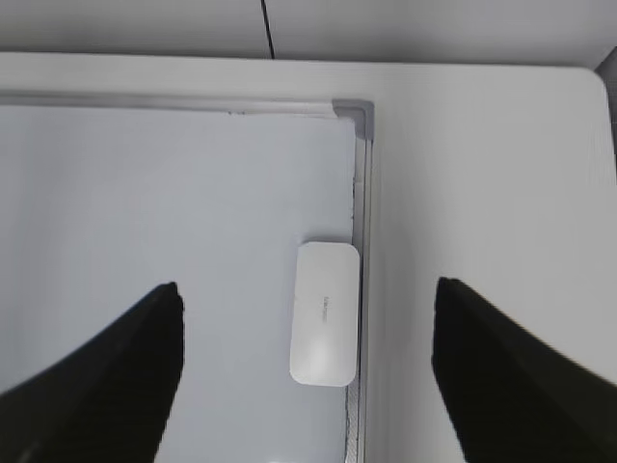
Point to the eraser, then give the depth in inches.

(325, 313), 18.5 in

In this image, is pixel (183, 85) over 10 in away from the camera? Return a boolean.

True

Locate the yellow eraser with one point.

No yellow eraser in view.

